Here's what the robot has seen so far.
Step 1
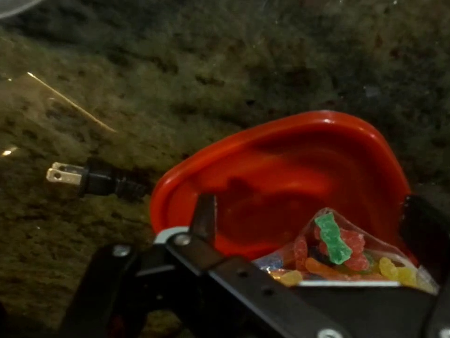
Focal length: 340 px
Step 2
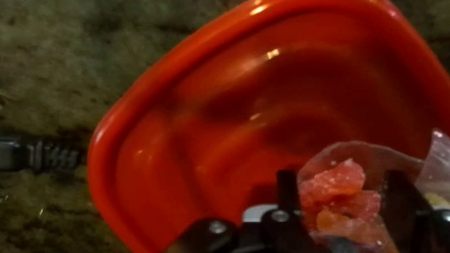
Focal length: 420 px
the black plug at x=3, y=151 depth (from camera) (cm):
17.2
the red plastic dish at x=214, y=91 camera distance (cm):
16.7
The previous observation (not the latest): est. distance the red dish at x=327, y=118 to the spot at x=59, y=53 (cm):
14.3
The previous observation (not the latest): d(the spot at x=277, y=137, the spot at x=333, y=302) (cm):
10.7
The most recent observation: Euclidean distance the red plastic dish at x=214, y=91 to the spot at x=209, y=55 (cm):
1.6
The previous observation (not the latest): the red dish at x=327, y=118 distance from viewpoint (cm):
17.2
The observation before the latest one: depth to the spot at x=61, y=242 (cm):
26.2
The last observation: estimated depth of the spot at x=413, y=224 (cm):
12.8
